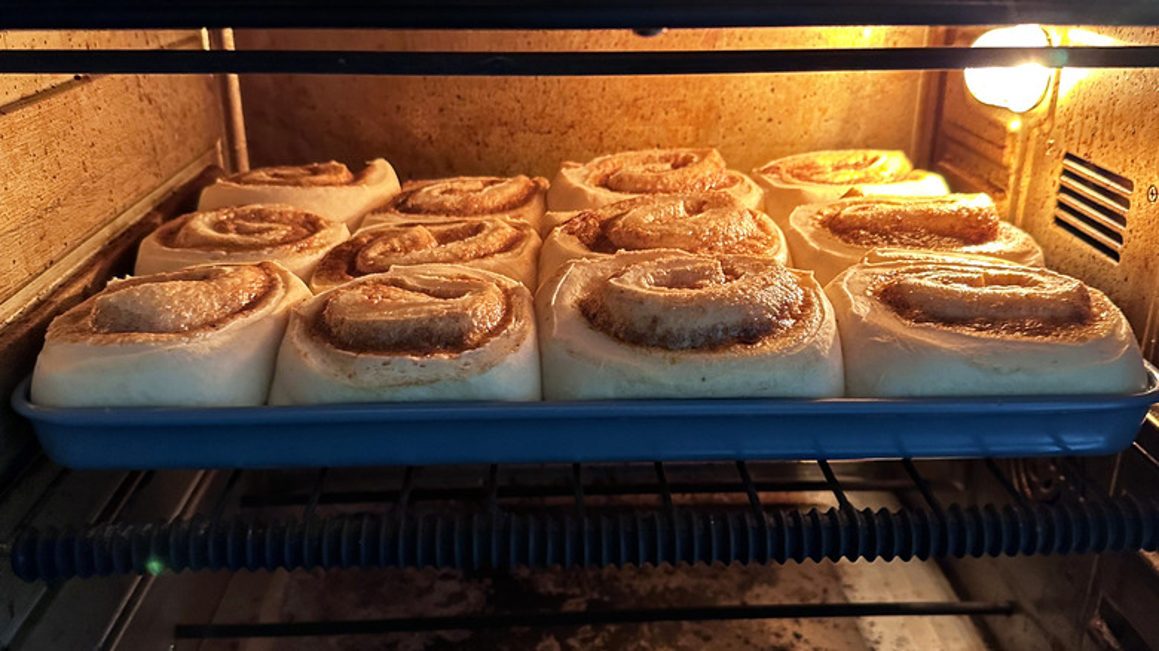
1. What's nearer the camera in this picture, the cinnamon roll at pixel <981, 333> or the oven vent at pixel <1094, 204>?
The cinnamon roll.
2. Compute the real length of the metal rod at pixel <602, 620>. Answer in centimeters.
~31 cm.
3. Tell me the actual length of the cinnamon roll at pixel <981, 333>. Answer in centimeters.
~10 cm.
